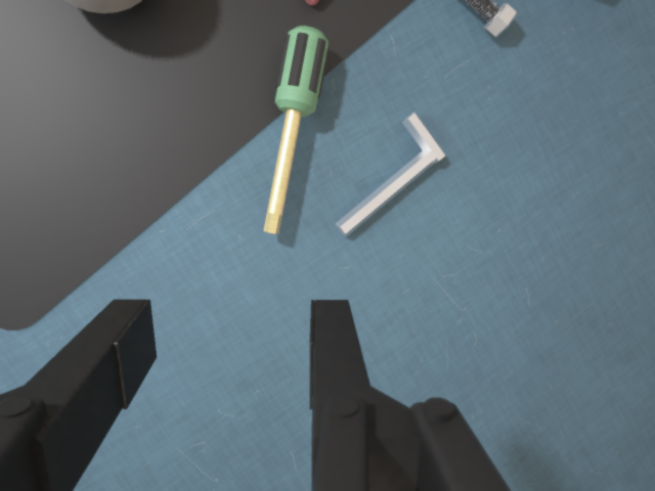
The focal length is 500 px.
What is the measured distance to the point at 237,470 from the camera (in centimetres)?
27.0

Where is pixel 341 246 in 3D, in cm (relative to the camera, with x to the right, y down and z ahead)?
(0.8, 0.0, 27.6)

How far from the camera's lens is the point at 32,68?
239mm

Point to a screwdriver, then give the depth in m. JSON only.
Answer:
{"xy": [296, 103], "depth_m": 0.246}

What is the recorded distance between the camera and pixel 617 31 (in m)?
0.31

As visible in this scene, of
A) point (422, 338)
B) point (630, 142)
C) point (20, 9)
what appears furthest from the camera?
point (630, 142)

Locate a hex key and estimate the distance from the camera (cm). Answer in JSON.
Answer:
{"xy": [397, 179], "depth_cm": 27.3}

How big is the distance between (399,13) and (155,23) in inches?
5.10

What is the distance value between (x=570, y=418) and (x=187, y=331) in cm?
23.8

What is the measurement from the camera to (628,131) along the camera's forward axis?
312mm

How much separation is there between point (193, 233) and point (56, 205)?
0.07 m

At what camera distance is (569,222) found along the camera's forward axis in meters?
0.31

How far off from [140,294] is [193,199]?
0.06 meters

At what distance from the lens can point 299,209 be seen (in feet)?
0.89

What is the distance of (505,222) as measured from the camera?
0.974 feet

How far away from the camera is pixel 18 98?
0.782ft

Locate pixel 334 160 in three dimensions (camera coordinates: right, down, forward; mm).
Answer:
(4, -46, 273)

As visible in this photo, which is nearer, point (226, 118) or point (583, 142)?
point (226, 118)

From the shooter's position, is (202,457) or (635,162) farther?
(635,162)
